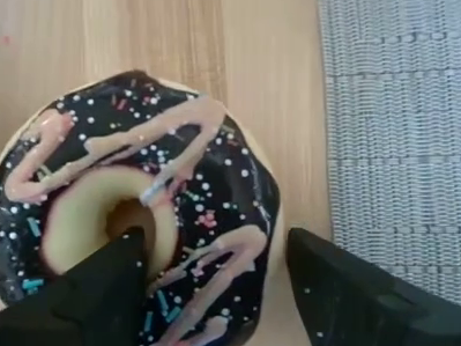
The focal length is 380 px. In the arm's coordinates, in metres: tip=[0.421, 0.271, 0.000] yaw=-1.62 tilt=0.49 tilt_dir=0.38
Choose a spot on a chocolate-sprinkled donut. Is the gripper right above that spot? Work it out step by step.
Chocolate-sprinkled donut: pixel (198, 212)
Spot straight below the gripper: (221, 254)
Gap right in the picture ~ -0.004 m
Gap up in the picture ~ 0.012 m
Picture right, in the arm's axes = (cos(yaw), sin(yaw)) = (cos(-1.62), sin(-1.62)) = (-0.049, -0.999)
Picture up, in the arm's axes = (-sin(yaw), cos(yaw)) = (0.999, -0.049)
Move = gap right * picture right + gap up * picture up = -0.004 * (-0.049, -0.999) + 0.012 * (0.999, -0.049) = (0.012, 0.003) m
New position = tip + move = (0.421, 0.271) + (0.012, 0.003) = (0.433, 0.274) m
Distance to move = sqrt(0.012**2 + 0.003**2) = 0.012 m
Lined up (within 0.02 m)? 0.012 < 0.02, so yes
